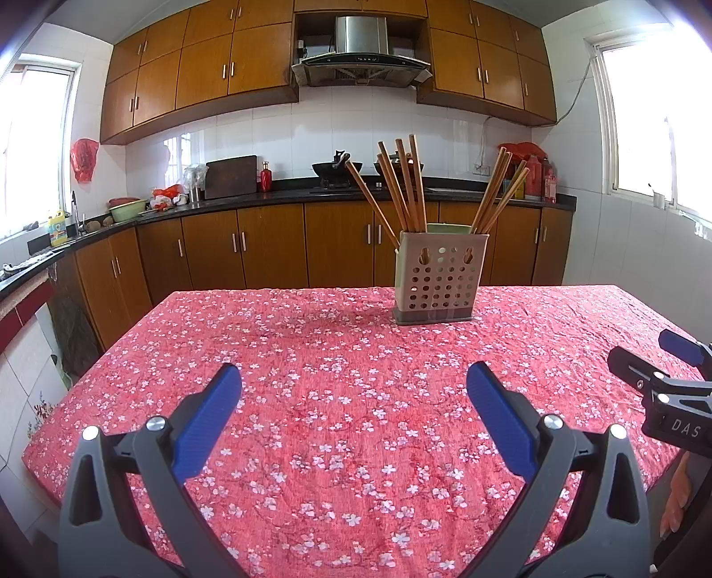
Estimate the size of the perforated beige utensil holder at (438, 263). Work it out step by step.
True size: about 15.5 cm
Edge pixels: (438, 322), (443, 224)
Apparent size = sqrt((443 - 438)^2 + (322 - 224)^2) = 98 px
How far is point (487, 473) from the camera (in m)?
0.17
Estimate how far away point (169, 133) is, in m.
1.60
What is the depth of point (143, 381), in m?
0.26
